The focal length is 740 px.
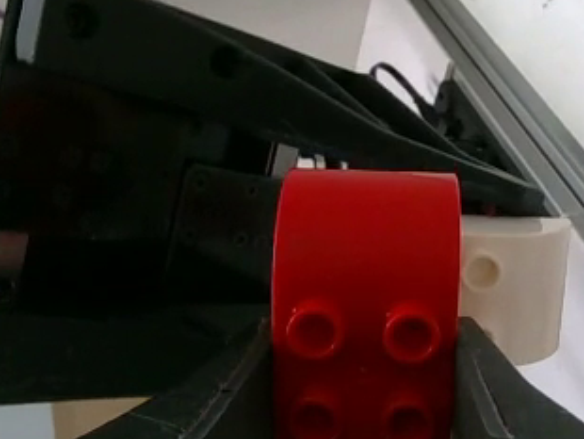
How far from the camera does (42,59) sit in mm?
164

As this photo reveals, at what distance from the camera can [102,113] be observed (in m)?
0.181

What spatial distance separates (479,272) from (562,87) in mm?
373

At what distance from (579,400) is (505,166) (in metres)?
0.184

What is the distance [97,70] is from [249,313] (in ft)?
0.226

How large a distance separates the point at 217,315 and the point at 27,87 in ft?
0.220

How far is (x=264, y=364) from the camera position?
0.393ft

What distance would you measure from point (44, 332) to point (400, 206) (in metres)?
0.093

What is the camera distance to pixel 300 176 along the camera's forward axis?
0.136m

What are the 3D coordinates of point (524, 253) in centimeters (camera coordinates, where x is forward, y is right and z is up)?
(17.0, 5.5, -0.8)

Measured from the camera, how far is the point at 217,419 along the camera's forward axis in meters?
0.092

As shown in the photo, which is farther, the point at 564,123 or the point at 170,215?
the point at 564,123

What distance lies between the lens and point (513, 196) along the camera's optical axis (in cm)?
17.5

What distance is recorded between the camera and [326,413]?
0.422ft

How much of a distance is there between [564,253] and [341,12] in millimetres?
665

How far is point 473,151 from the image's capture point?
59.4 cm

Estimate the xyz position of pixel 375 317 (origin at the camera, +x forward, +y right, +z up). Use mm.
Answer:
(125, 14, -17)

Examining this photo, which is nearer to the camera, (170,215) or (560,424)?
(560,424)

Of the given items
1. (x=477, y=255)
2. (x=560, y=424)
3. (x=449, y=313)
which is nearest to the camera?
(x=560, y=424)

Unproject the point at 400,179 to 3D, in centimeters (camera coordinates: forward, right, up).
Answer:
(13.3, 2.0, 0.7)

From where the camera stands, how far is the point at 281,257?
127 millimetres

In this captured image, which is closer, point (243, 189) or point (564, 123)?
point (243, 189)

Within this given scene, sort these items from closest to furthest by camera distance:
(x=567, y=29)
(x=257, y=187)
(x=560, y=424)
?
(x=560, y=424)
(x=257, y=187)
(x=567, y=29)
